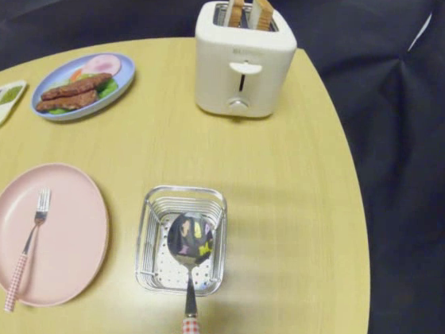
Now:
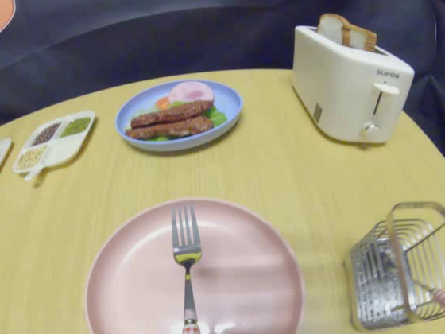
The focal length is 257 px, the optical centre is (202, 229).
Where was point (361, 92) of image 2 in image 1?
[220, 70]
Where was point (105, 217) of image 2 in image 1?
[10, 174]
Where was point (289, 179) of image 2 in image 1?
[142, 147]
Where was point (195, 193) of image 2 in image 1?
[67, 158]
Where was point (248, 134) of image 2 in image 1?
[130, 105]
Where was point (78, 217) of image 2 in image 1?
out of view
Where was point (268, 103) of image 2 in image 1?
[166, 74]
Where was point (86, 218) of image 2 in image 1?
[0, 174]
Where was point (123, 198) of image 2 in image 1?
[24, 159]
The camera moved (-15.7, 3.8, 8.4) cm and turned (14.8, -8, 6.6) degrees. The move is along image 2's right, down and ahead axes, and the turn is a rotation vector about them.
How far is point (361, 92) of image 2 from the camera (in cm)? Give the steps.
In image 1: (220, 70)
Lens distortion: too large to triangulate
Estimated depth ≈ 22.7 cm
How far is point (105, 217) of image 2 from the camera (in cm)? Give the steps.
In image 1: (10, 174)
Lens distortion: too large to triangulate
Estimated depth ≈ 30.1 cm
